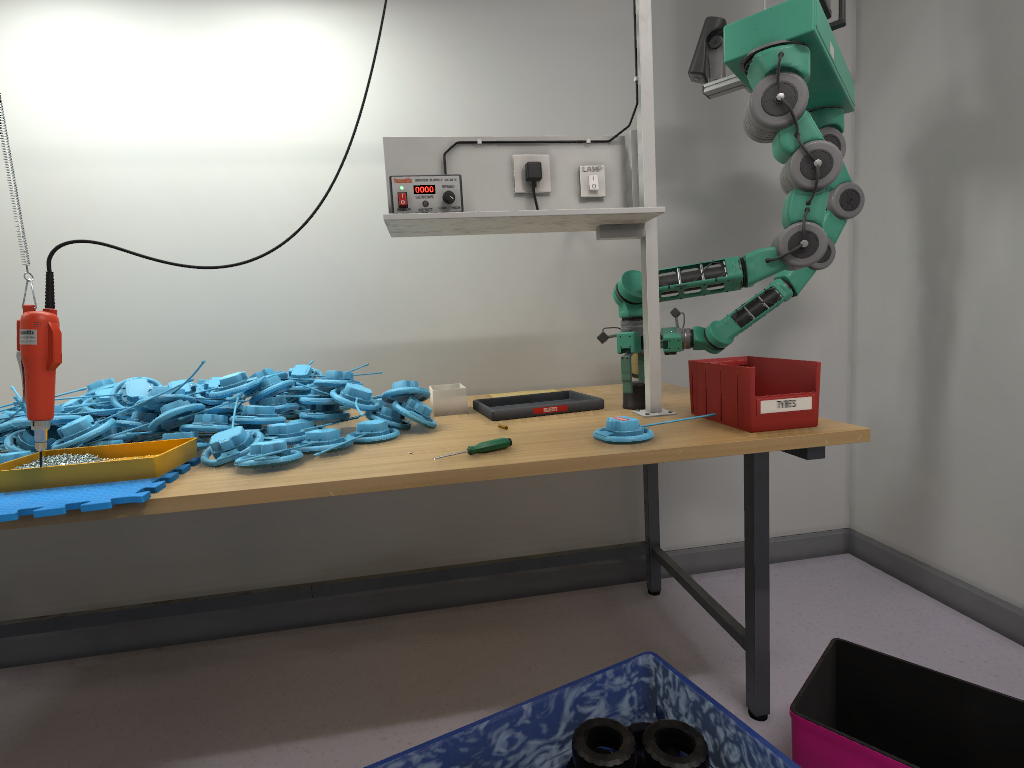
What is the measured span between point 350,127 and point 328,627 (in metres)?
1.644

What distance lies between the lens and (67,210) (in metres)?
1.542

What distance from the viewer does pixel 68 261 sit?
1556mm

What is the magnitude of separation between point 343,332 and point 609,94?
1.199 metres

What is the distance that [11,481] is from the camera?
822mm

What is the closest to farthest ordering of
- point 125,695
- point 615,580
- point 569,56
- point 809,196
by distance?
point 809,196 → point 125,695 → point 569,56 → point 615,580

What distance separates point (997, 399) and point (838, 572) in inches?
31.70

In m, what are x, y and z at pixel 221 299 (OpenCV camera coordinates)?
(-0.915, -0.266, 1.630)

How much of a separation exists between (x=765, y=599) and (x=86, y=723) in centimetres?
176.8

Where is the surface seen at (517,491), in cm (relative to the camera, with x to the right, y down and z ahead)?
(2.0, 38.3, 184.1)

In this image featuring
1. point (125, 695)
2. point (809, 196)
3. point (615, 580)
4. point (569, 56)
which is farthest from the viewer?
point (615, 580)

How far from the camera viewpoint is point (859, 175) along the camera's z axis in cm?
189.3

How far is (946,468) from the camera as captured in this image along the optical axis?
1.649 m

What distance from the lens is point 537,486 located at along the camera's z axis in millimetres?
1851

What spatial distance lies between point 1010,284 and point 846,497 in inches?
37.63

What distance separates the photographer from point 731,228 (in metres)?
1.864

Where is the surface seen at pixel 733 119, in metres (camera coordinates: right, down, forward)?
(0.781, -0.933, 1.824)

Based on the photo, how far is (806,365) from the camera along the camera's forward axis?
1.011m

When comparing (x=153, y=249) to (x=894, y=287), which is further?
(x=894, y=287)

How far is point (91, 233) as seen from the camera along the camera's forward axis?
155.7 centimetres

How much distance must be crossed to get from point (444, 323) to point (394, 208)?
0.754 m

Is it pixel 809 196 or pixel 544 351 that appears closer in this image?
pixel 809 196

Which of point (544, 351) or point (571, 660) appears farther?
point (544, 351)
